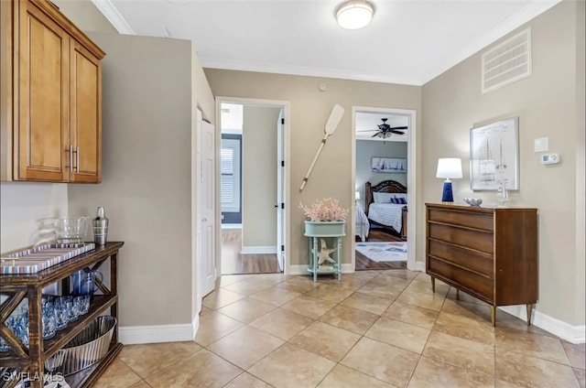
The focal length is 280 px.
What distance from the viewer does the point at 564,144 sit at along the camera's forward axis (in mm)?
2209

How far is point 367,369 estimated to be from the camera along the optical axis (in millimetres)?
1827

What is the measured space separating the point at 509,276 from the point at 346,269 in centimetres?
197

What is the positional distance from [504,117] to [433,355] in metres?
2.32

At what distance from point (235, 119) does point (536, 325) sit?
253 inches

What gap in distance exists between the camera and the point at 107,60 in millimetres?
2074

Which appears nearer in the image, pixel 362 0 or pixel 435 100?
pixel 362 0

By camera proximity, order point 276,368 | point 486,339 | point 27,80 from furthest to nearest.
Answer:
point 486,339, point 276,368, point 27,80

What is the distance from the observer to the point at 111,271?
2033 mm

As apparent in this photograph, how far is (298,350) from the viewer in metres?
2.04

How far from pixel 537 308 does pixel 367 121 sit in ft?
17.1

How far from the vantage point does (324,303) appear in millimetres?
2893

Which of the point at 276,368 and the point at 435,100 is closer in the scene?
the point at 276,368

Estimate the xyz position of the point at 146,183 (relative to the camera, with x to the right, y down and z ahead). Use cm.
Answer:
(-112, -8, 214)

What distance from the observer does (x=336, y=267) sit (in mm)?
3686

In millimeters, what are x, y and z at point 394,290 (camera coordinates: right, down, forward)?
(1184, 1130, 3273)

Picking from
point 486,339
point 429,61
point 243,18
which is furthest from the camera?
point 429,61

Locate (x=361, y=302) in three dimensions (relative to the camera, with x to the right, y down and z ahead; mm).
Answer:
(714, 1135, 2928)

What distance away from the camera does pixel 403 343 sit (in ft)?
7.00

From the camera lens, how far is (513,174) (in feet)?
8.63

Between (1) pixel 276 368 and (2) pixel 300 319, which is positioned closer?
(1) pixel 276 368

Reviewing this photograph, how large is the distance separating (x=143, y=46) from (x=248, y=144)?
3101 millimetres

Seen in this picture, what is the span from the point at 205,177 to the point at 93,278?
55.3 inches
